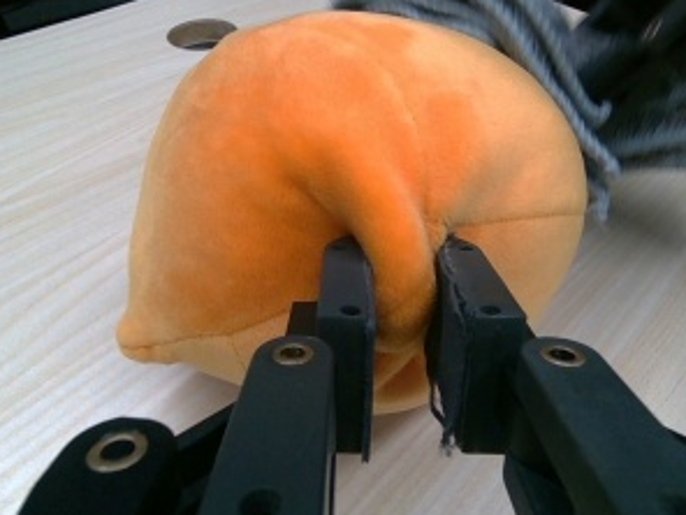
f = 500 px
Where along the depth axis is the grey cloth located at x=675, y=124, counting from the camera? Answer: 18.3 centimeters
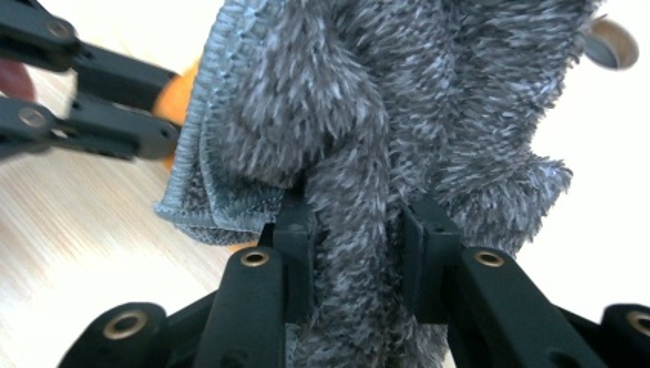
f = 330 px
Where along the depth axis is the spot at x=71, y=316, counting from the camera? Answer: 17.2 centimeters
